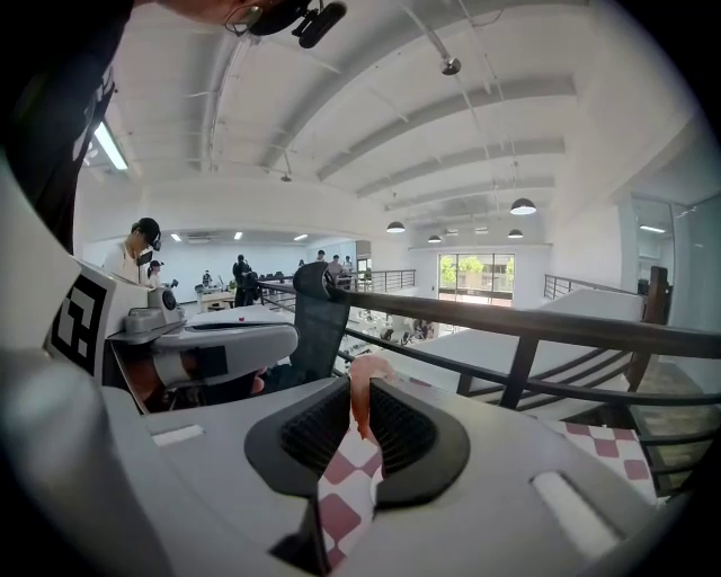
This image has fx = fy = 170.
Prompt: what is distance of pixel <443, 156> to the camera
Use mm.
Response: 2964

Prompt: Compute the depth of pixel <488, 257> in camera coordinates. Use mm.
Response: 4763

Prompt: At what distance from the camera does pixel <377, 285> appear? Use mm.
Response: 5804

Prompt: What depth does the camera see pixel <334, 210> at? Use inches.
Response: 176.8

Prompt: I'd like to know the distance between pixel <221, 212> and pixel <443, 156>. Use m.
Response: 4.992

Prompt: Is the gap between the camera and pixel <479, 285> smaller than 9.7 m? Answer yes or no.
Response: Yes

